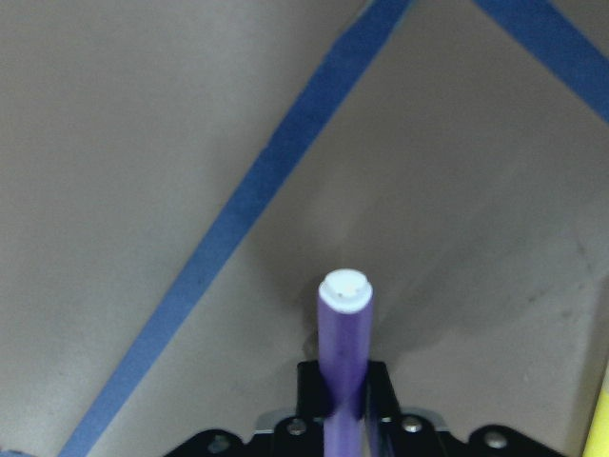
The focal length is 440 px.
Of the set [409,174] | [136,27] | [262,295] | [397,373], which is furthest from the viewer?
[397,373]

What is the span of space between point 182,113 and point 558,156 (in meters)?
0.100

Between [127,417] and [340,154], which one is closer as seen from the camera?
[340,154]

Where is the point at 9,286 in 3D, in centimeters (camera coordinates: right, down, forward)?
(-9.5, 1.8, 14.0)

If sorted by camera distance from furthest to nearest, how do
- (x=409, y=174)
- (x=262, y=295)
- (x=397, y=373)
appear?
(x=397, y=373) > (x=262, y=295) > (x=409, y=174)

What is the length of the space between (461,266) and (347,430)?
0.061 meters

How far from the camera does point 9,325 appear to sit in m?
0.149

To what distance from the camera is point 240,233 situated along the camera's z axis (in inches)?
5.16

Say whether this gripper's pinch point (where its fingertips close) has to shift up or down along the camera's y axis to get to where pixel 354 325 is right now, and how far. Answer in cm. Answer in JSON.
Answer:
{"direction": "up", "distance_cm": 3.0}

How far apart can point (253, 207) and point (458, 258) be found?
65mm

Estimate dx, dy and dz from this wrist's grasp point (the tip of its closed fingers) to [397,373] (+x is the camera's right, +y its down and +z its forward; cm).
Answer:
(2.1, -0.5, 0.3)

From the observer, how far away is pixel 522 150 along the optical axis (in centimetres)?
11.8

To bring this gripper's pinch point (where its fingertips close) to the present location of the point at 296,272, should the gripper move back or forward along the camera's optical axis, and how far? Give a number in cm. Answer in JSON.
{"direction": "back", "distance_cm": 2.2}

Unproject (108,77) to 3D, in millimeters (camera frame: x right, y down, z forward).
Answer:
(-48, -37, 107)

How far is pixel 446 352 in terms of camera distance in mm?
158

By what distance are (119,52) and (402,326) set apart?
0.117 meters

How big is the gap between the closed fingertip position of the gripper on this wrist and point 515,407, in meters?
0.072

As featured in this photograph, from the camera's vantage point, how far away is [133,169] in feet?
0.394

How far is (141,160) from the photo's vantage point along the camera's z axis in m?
0.119

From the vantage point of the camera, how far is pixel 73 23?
10.1cm

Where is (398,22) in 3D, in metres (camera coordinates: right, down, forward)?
(0.021, -0.048, 0.102)

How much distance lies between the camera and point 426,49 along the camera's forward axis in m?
0.105

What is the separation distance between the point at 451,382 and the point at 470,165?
3.47 inches

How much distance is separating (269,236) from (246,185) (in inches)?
0.70

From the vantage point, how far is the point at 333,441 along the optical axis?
107 mm

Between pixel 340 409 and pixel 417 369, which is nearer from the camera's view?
pixel 340 409

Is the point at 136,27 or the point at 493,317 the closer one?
the point at 136,27
